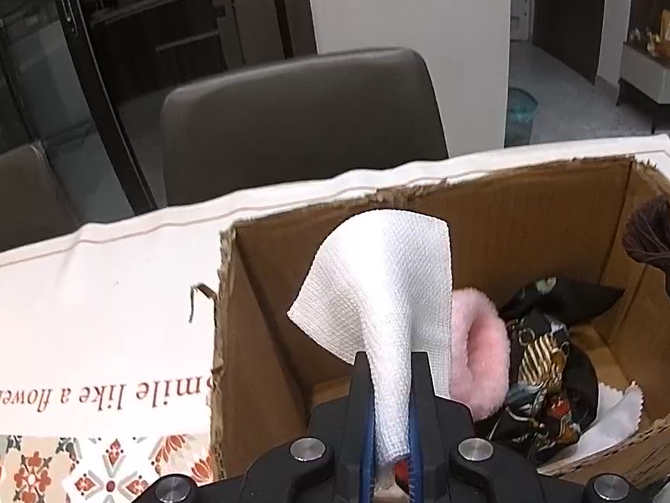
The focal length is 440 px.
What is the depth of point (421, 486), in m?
0.071
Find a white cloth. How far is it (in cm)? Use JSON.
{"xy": [341, 298], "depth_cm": 13.8}
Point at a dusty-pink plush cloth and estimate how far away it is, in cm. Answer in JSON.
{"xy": [480, 343], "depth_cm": 23.8}
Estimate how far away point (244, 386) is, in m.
0.161
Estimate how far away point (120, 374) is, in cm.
31.9
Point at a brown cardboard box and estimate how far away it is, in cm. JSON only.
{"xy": [539, 221], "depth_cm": 24.1}
